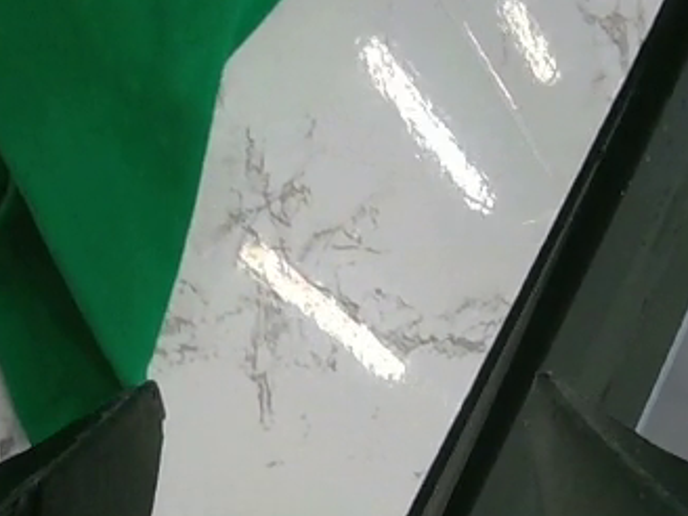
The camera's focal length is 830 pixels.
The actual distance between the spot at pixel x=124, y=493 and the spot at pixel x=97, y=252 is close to 5.5 centimetres.
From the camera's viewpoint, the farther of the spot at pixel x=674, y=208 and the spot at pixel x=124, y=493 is the spot at pixel x=674, y=208.
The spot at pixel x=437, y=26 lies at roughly 26.2 centimetres from the camera.
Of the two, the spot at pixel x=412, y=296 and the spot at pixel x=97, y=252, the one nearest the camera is the spot at pixel x=97, y=252.
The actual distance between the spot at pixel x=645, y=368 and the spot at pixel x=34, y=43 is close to 36.3 centimetres.
